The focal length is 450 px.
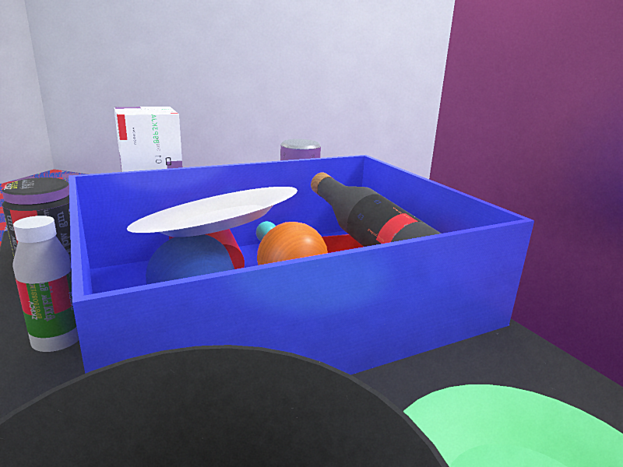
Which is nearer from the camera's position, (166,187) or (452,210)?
(452,210)

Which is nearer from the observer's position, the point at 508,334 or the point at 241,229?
the point at 508,334

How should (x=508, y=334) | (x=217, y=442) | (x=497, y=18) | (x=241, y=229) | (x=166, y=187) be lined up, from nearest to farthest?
(x=217, y=442), (x=508, y=334), (x=166, y=187), (x=241, y=229), (x=497, y=18)

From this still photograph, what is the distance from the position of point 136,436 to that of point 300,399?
91 millimetres

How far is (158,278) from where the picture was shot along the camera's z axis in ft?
1.376

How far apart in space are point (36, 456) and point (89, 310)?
88 millimetres

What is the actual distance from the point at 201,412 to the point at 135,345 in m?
0.073

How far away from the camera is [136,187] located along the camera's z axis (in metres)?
0.548

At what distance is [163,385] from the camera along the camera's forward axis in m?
0.243

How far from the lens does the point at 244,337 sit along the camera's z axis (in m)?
0.335

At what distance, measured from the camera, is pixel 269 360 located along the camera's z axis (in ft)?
0.798

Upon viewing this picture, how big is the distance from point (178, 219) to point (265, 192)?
0.103m

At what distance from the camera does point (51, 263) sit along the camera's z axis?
15.32 inches

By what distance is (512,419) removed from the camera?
1.128 feet

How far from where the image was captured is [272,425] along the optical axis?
25.8 centimetres

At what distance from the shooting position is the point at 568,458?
31.9 cm

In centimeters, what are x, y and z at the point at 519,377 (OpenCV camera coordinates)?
(18.6, 12.9, 40.7)

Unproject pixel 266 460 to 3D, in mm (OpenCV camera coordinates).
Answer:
(-26, 134, 268)

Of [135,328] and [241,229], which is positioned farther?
[241,229]

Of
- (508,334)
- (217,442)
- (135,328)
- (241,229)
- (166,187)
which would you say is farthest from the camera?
(241,229)

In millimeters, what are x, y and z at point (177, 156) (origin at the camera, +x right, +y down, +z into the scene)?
(-172, -98, 582)

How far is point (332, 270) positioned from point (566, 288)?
0.603 meters

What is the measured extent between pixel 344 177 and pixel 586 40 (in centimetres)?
42.4
